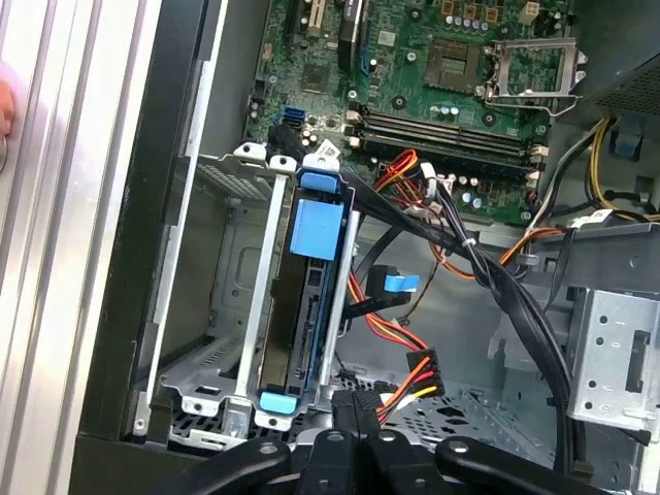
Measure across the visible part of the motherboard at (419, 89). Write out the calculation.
Real span ~ 24.1 cm
Edges: (260, 58), (550, 115)
Apparent span = sqrt((550 - 260)**2 + (115 - 58)**2) = 296 px
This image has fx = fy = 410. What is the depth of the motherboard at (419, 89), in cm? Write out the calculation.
Distance = focal length * real span / apparent span = 410 * 24.1 / 296 = 33.4 cm
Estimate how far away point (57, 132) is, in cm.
35.7
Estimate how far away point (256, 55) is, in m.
0.332
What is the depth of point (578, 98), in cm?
30.8
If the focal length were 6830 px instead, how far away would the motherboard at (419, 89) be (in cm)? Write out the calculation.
Distance = focal length * real span / apparent span = 6830 * 24.1 / 296 = 556.1 cm
